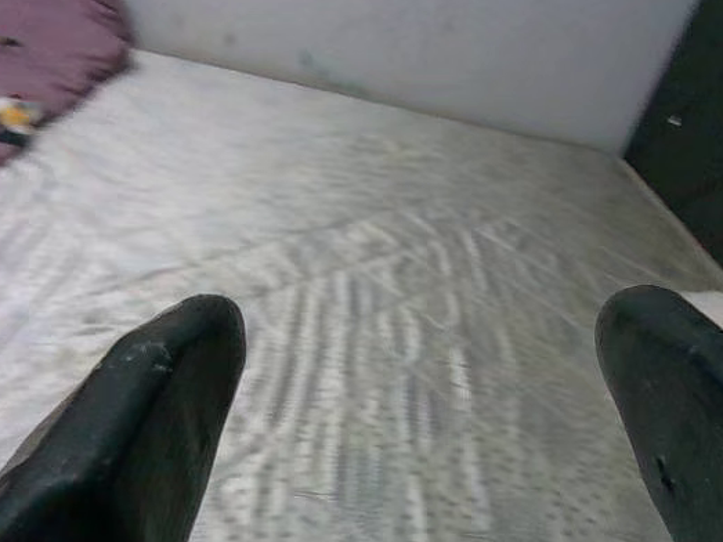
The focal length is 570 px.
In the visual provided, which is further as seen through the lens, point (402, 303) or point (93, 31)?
point (93, 31)

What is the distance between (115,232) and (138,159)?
20.2 cm

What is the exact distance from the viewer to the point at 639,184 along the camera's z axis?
1.251 m

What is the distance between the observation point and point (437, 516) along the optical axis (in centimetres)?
48.5

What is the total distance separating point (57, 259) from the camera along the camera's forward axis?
2.179ft

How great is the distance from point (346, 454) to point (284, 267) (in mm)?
292

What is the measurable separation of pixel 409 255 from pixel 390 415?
311 millimetres

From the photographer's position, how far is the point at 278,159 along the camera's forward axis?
984mm

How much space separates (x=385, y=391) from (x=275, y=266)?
0.781 feet

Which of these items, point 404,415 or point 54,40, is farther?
point 54,40

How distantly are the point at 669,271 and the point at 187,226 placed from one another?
0.791m

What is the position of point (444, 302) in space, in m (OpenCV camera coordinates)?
(0.111, 0.042, 0.747)

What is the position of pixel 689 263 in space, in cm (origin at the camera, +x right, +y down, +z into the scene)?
(59.5, -1.4, 99.6)

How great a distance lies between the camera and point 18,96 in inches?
35.42

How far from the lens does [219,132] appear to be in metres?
1.026

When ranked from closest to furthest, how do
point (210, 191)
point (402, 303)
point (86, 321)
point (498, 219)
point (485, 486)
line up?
point (485, 486), point (86, 321), point (402, 303), point (210, 191), point (498, 219)

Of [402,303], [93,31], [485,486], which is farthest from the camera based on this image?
[93,31]

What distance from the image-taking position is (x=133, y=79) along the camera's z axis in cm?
113.3

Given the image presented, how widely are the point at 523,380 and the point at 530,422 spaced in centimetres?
6.3

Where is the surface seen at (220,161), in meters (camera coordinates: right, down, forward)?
(-0.228, -0.178, 0.935)

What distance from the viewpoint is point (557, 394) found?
64.8 centimetres

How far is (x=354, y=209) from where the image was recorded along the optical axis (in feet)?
2.952

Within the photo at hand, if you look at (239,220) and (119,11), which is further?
(119,11)
